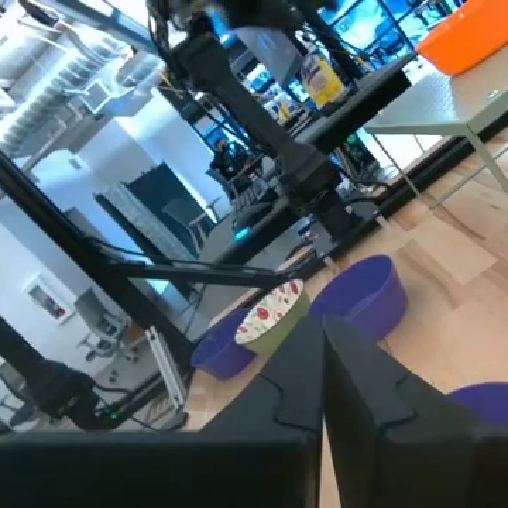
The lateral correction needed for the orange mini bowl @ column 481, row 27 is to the right.
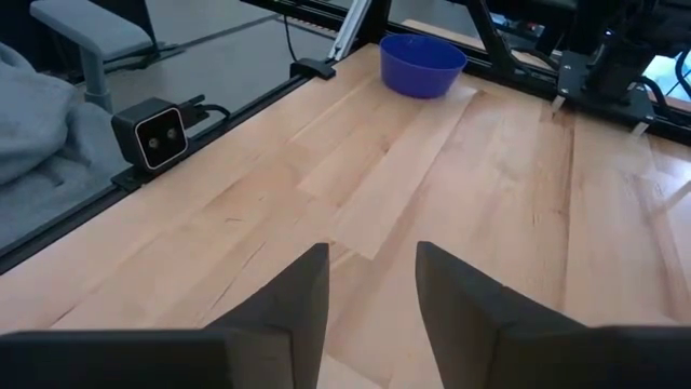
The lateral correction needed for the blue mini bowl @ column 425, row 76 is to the right.
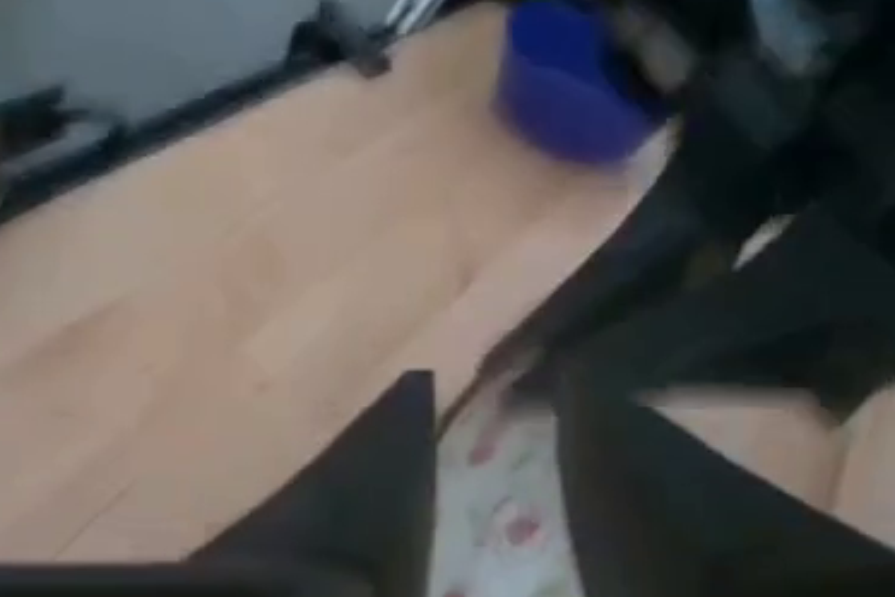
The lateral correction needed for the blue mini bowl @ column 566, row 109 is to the right.
